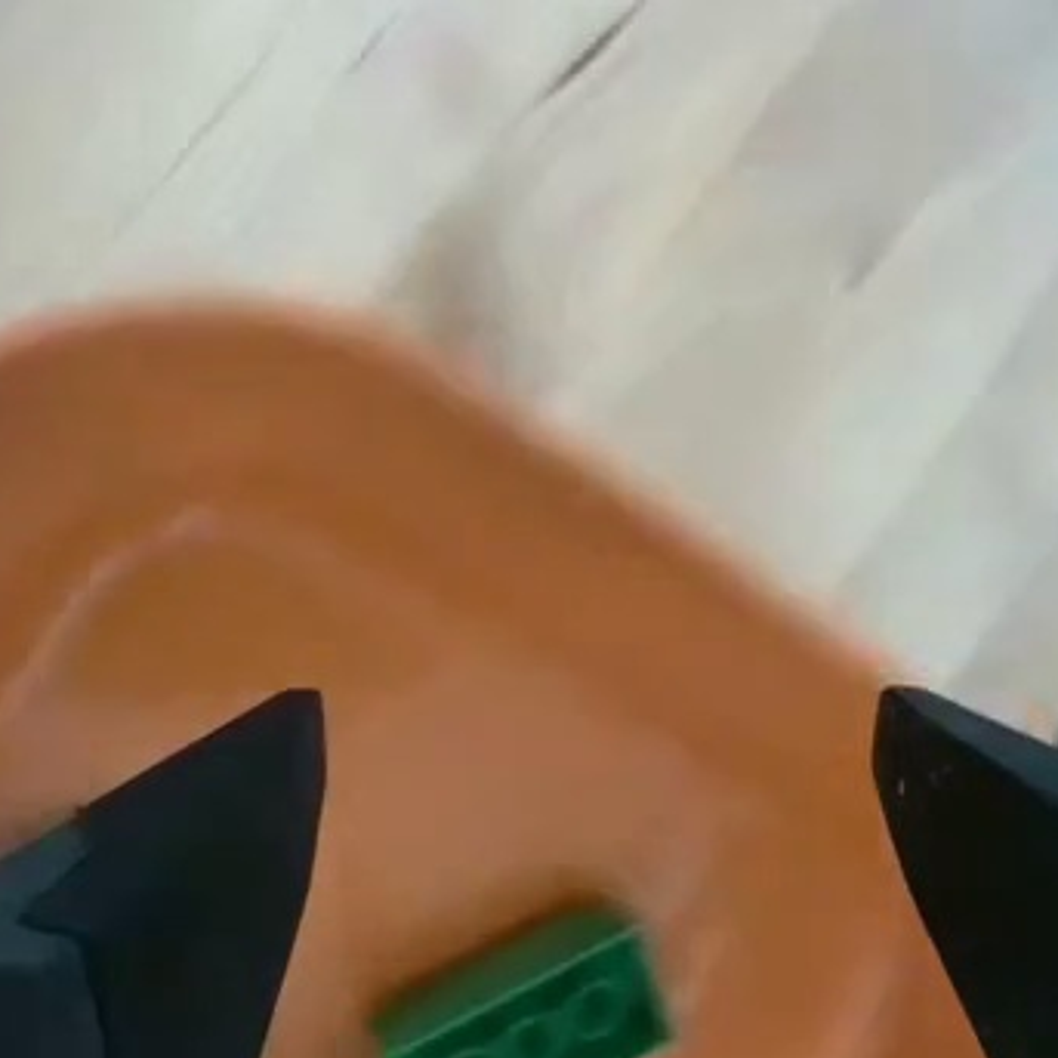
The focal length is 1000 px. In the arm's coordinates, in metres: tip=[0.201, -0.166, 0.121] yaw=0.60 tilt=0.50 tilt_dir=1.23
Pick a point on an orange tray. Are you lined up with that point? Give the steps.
Orange tray: pixel (186, 510)
Where the gripper would land: (288, 606)
Offset right in the picture ~ -0.024 m
Offset up in the picture ~ 0.024 m
Picture right, in the arm's axes = (cos(yaw), sin(yaw)) = (cos(0.60), sin(0.60)) = (0.825, 0.565)
Picture up, in the arm's axes = (-sin(yaw), cos(yaw)) = (-0.565, 0.825)
Move = offset right * picture right + offset up * picture up = -0.024 * (0.825, 0.565) + 0.024 * (-0.565, 0.825) = (-0.033, 0.006) m
Goal = tip + move = (0.201, -0.166) + (-0.033, 0.006) = (0.168, -0.160) m
Length of the move = sqrt((-0.033)**2 + 0.006**2) = 0.034 m
Lined up (within 0.02 m)? 0.034 >= 0.02, so no
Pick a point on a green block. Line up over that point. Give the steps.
Green block: pixel (535, 1019)
Where the gripper would land: (288, 606)
Offset right in the picture ~ 0.059 m
Offset up in the picture ~ -0.111 m
Picture right, in the arm's axes = (cos(yaw), sin(yaw)) = (cos(0.60), sin(0.60)) = (0.825, 0.565)
Picture up, in the arm's axes = (-sin(yaw), cos(yaw)) = (-0.565, 0.825)
Move = offset right * picture right + offset up * picture up = 0.059 * (0.825, 0.565) + (-0.111) * (-0.565, 0.825) = (0.111, -0.058) m
Goal = tip + move = (0.201, -0.166) + (0.111, -0.058) = (0.312, -0.224) m
Length of the move = sqrt(0.111**2 + (-0.058)**2) = 0.125 m
Lined up to begin with (within 0.02 m)? 0.125 >= 0.02, so no
